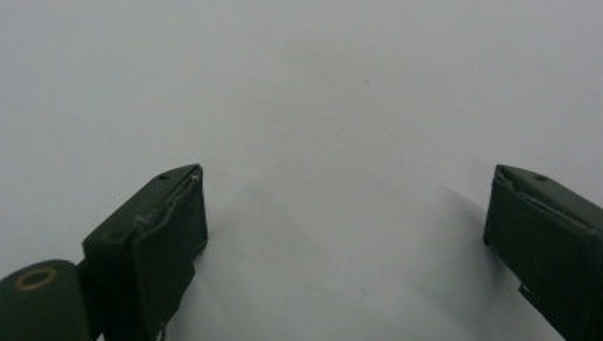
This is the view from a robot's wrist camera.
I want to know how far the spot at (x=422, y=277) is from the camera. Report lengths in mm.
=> 100 millimeters
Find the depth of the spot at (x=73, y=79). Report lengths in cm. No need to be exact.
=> 14 centimeters
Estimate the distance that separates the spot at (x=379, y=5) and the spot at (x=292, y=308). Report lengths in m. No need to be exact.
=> 0.13 meters
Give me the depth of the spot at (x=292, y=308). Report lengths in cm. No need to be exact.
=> 10 centimeters
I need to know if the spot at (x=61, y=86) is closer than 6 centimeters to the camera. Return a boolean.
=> false
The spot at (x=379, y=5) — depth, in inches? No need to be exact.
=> 6 inches
